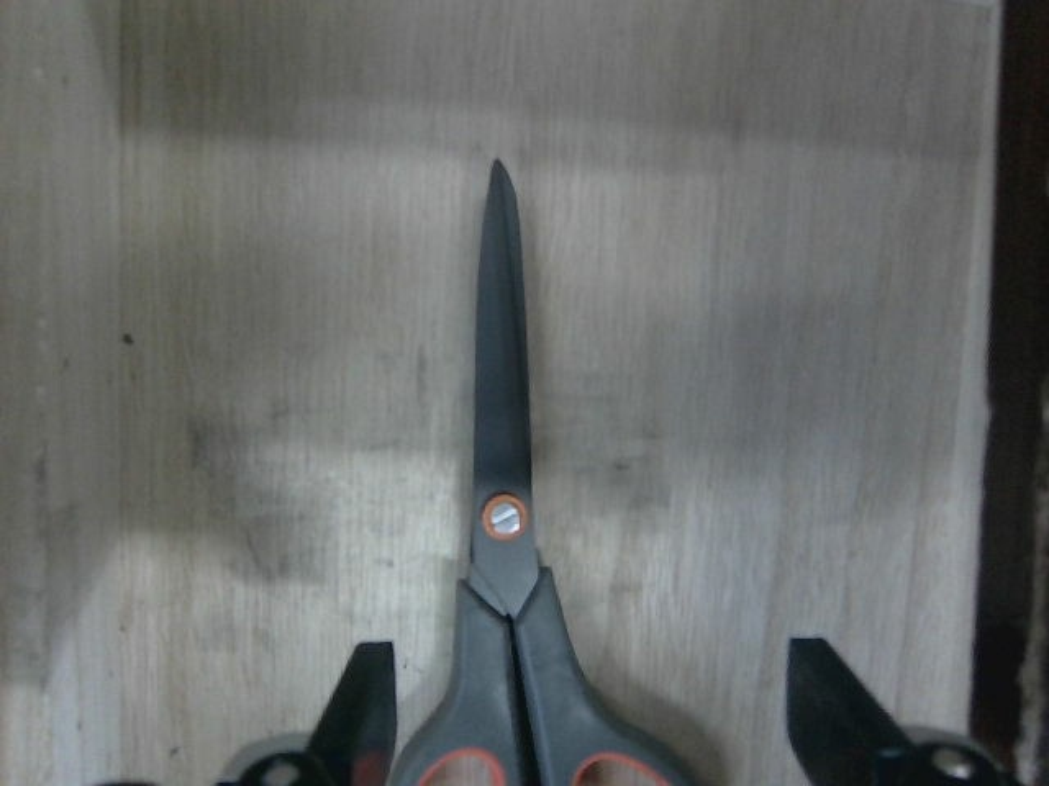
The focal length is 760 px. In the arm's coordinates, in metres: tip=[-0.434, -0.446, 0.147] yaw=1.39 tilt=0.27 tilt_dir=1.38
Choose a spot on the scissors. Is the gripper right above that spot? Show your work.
Scissors: pixel (518, 711)
Going straight down, the gripper lands at: (555, 625)
Error right in the image: about -0.009 m
Error up in the image: about -0.021 m
Image right, in the arm's axes = (cos(yaw), sin(yaw)) = (cos(1.39), sin(1.39)) = (0.180, 0.984)
Image up, in the arm's axes = (-sin(yaw), cos(yaw)) = (-0.984, 0.180)
Move = error right * image right + error up * image up = -0.009 * (0.180, 0.984) + (-0.021) * (-0.984, 0.180) = (0.019, -0.013) m
Target = tip + move = (-0.434, -0.446) + (0.019, -0.013) = (-0.415, -0.459) m
Distance to move = sqrt(0.019^2 + (-0.013)^2) = 0.023 m
Lined up (within 0.02 m)? 0.023 >= 0.02, so no
